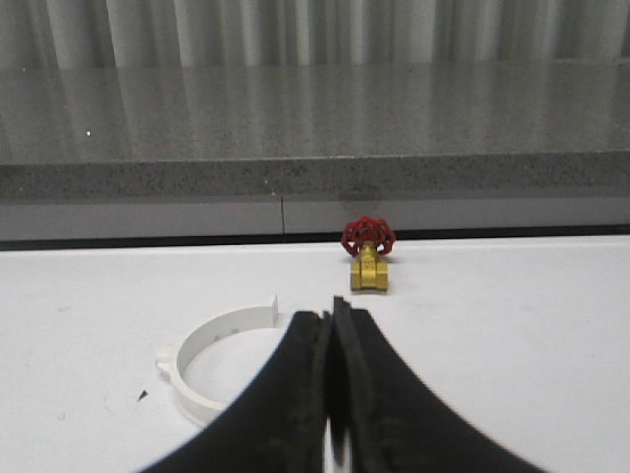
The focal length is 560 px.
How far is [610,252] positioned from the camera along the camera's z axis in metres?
0.544

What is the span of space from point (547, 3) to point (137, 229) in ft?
2.782

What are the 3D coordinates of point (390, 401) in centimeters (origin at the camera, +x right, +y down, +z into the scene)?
(1.1, 2.4, 8.2)

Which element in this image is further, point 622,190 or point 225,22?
point 225,22

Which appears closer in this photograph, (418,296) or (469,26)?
(418,296)

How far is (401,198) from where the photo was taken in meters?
0.567

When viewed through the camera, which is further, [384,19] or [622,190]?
[384,19]

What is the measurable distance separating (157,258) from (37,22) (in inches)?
31.65

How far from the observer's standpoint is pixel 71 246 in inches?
23.76

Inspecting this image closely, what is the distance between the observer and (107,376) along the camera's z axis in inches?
16.19

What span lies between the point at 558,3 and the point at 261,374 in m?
1.117

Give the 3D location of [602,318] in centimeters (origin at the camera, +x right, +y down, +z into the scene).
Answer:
(23.0, 6.6, 44.7)

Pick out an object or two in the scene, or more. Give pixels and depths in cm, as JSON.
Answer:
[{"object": "red handwheel", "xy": [368, 233], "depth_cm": 53.2}]

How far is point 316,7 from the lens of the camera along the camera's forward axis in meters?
1.010

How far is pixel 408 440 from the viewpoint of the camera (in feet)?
0.234

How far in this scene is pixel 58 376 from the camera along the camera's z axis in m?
0.413

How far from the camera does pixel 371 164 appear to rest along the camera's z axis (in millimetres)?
546

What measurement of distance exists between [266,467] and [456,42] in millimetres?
1107
